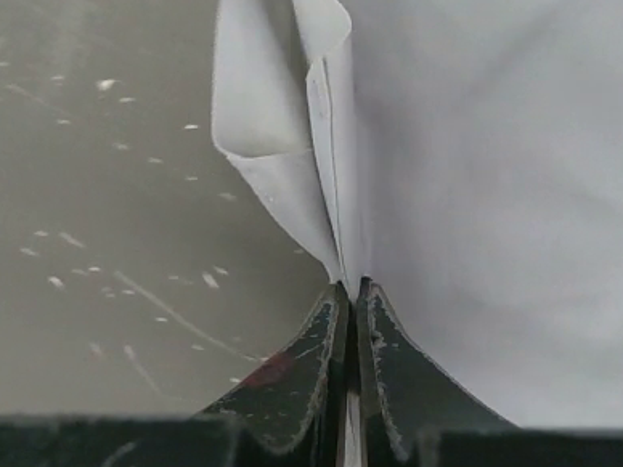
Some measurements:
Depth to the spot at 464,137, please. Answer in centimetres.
15.6 centimeters.
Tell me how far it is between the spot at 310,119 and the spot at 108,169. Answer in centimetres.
5.3 centimeters.
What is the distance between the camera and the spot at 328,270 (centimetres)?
15.8 centimeters.
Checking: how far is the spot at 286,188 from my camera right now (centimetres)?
15.3 centimeters.
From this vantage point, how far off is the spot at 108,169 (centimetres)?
16.3 centimeters.
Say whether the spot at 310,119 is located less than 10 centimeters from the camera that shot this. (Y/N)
N.
